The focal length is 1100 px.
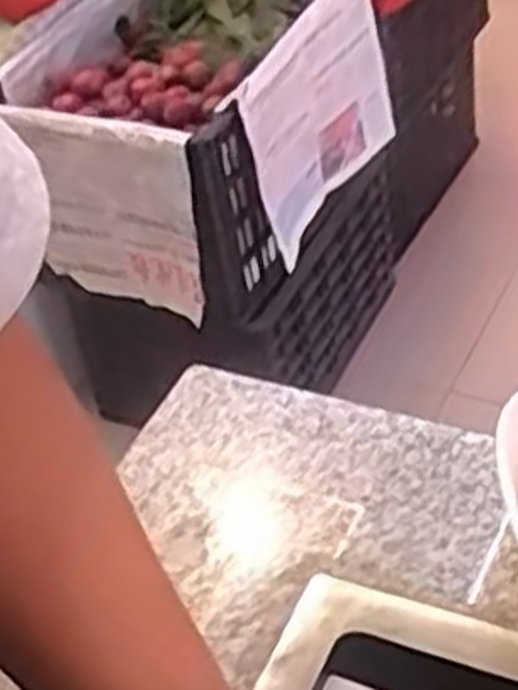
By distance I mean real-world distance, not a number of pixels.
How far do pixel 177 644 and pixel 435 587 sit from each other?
169 mm

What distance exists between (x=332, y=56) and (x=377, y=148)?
0.219 meters

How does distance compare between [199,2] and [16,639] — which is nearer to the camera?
[16,639]

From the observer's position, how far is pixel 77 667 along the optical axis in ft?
1.207

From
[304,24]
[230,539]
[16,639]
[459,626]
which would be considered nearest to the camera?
[16,639]

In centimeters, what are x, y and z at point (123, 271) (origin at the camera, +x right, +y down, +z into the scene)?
(-17.9, -9.7, 149.2)

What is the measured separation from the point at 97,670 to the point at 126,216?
1096 mm

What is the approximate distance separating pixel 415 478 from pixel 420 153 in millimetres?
1609

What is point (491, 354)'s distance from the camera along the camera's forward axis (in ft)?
7.005

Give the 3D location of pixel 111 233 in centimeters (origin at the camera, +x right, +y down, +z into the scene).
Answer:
(-19.0, -14.3, 145.5)

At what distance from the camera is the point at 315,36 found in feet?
4.897

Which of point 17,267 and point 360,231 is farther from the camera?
point 360,231

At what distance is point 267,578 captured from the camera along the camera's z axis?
20.41 inches

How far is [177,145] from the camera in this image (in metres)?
1.293

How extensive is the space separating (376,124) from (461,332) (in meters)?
0.625

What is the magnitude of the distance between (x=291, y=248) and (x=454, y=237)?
0.799 metres

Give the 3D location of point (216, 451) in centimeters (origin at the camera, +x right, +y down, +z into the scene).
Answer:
(-2.2, 5.7, 58.7)

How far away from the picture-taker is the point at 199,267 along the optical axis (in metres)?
1.417

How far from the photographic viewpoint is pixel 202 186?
1.349m

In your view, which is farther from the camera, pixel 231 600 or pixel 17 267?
pixel 231 600

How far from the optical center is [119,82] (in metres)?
1.518

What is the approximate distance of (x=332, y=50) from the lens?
59.95 inches

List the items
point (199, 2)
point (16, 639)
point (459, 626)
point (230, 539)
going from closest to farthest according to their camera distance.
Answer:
1. point (16, 639)
2. point (459, 626)
3. point (230, 539)
4. point (199, 2)
